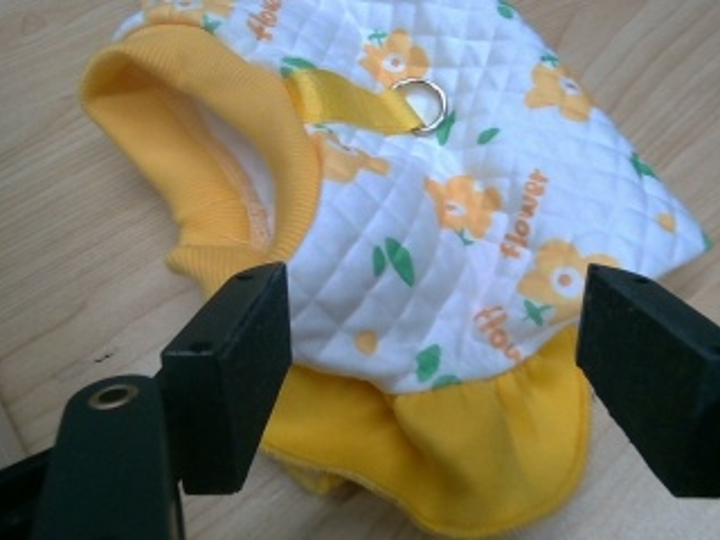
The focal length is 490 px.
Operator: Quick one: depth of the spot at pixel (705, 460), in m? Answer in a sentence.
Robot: In camera coordinates, the spot at pixel (705, 460) has a depth of 0.064 m.
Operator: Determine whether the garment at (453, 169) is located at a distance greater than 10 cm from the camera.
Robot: Yes
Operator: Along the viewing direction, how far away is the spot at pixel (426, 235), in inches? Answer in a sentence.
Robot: Looking through the camera, the spot at pixel (426, 235) is about 5.5 in away.
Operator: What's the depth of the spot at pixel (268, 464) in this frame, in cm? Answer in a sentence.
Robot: The distance between the lens and the spot at pixel (268, 464) is 13.8 cm.
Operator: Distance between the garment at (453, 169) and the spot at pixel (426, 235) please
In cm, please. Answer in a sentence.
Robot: The 3D distance between the garment at (453, 169) and the spot at pixel (426, 235) comes to 4.3 cm.
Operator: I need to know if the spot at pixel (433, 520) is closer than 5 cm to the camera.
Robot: No
